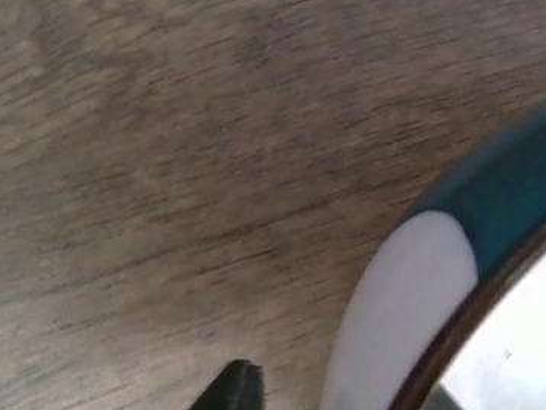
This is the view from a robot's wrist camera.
Depth reading at point (14, 62)? Report lengths in m. No need to be exact.
Answer: About 0.10m
How much distance separates the camera from point (86, 369)? Report lengths in m. No need to be exact.
Answer: About 0.11m
Could you check if point (217, 370) is closer to the camera than 0.3m? (yes/no)
Answer: Yes
